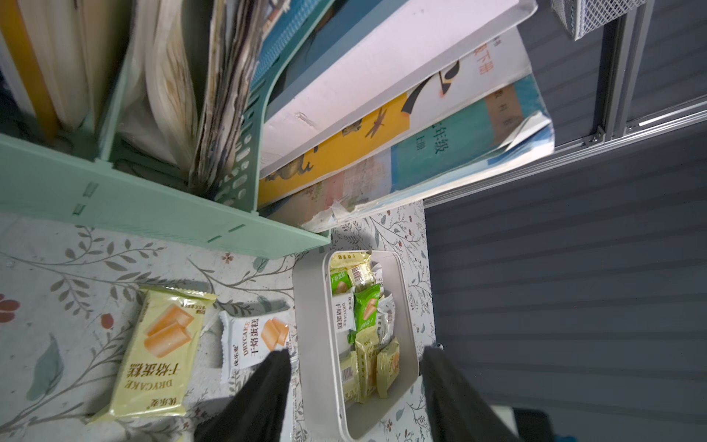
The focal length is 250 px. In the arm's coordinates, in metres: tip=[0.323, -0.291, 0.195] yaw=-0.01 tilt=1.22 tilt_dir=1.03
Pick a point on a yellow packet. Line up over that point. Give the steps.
Yellow packet: pixel (158, 361)
Where the gripper would land: (171, 359)
Offset right in the image ≈ -0.007 m
Offset up in the image ≈ -0.002 m
Image right, in the arm's axes = (cos(yaw), sin(yaw)) = (cos(-0.01), sin(-0.01)) = (1.000, -0.010)
Image up, in the arm's axes = (-sin(yaw), cos(yaw)) = (0.010, 1.000)
Move = offset right × image right + offset up × image up = -0.007 × (1.000, -0.010) + (-0.002) × (0.010, 1.000) = (-0.007, -0.002) m
New position = tip + move = (0.323, -0.291) + (-0.007, -0.002) = (0.316, -0.293) m
Length of the move = √((-0.007)² + (-0.002)²) = 0.007 m
Lined up to begin with (within 0.02 m)? 0.007 < 0.02, so yes
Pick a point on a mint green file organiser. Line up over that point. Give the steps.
Mint green file organiser: pixel (163, 214)
Where the gripper would land: (171, 359)
Offset right in the image ≈ -0.045 m
Offset up in the image ≈ 0.079 m
Image right, in the arm's axes = (cos(yaw), sin(yaw)) = (cos(-0.01), sin(-0.01)) = (1.000, -0.010)
Image up, in the arm's axes = (-sin(yaw), cos(yaw)) = (0.010, 1.000)
Move = offset right × image right + offset up × image up = -0.045 × (1.000, -0.010) + 0.079 × (0.010, 1.000) = (-0.044, 0.079) m
New position = tip + move = (0.323, -0.291) + (-0.044, 0.079) = (0.279, -0.212) m
Length of the move = √((-0.044)² + 0.079²) = 0.090 m
Lined up to begin with (within 0.02 m)? 0.090 ≥ 0.02, so no
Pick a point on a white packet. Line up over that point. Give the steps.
White packet: pixel (256, 335)
Where the gripper would land: (171, 359)
Offset right in the image ≈ 0.066 m
Offset up in the image ≈ 0.018 m
Image right, in the arm's axes = (cos(yaw), sin(yaw)) = (cos(-0.01), sin(-0.01)) = (1.000, -0.010)
Image up, in the arm's axes = (-sin(yaw), cos(yaw)) = (0.010, 1.000)
Move = offset right × image right + offset up × image up = 0.066 × (1.000, -0.010) + 0.018 × (0.010, 1.000) = (0.066, 0.017) m
New position = tip + move = (0.323, -0.291) + (0.066, 0.017) = (0.389, -0.274) m
Length of the move = √(0.066² + 0.017²) = 0.068 m
Lined up to begin with (within 0.02 m)? 0.068 ≥ 0.02, so no
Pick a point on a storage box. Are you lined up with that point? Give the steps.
Storage box: pixel (332, 421)
Where the gripper would land: (171, 359)
Offset right in the image ≈ 0.149 m
Offset up in the image ≈ -0.053 m
Image right, in the arm's axes = (cos(yaw), sin(yaw)) = (cos(-0.01), sin(-0.01)) = (1.000, -0.010)
Image up, in the arm's axes = (-sin(yaw), cos(yaw)) = (0.010, 1.000)
Move = offset right × image right + offset up × image up = 0.149 × (1.000, -0.010) + (-0.053) × (0.010, 1.000) = (0.148, -0.054) m
New position = tip + move = (0.323, -0.291) + (0.148, -0.054) = (0.471, -0.345) m
Length of the move = √(0.148² + (-0.054)²) = 0.158 m
Lined up (within 0.02 m)? 0.158 ≥ 0.02, so no
